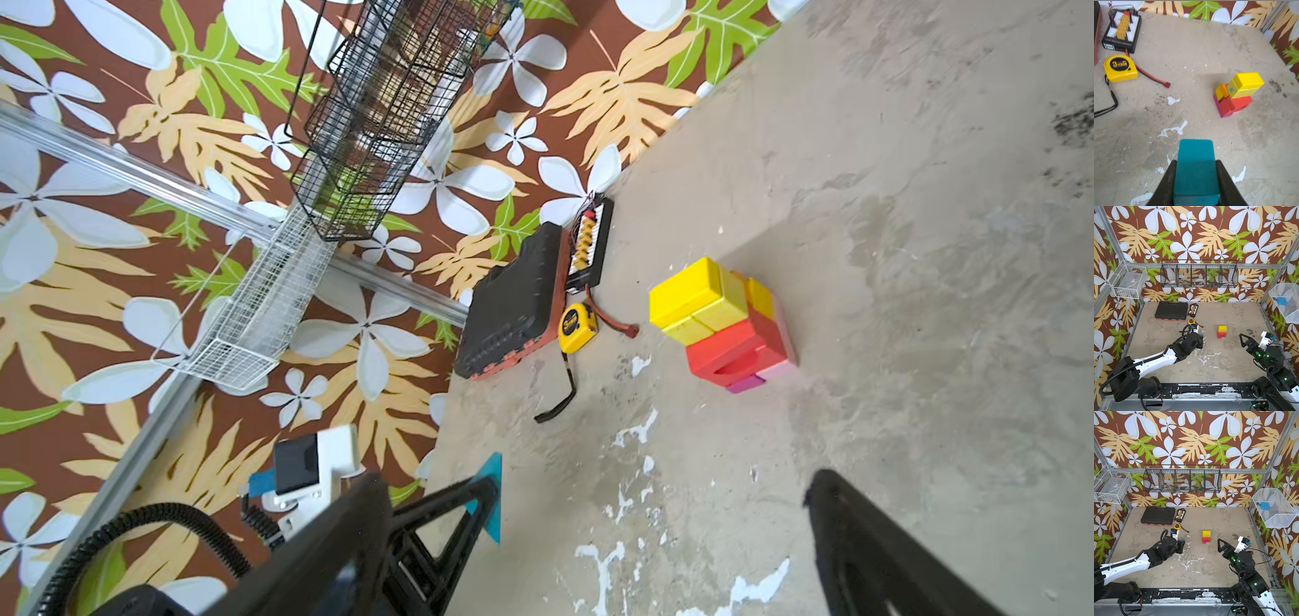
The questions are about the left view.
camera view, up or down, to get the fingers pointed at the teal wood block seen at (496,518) down
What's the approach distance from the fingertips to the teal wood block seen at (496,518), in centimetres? 13.7
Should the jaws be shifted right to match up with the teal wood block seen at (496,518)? No.
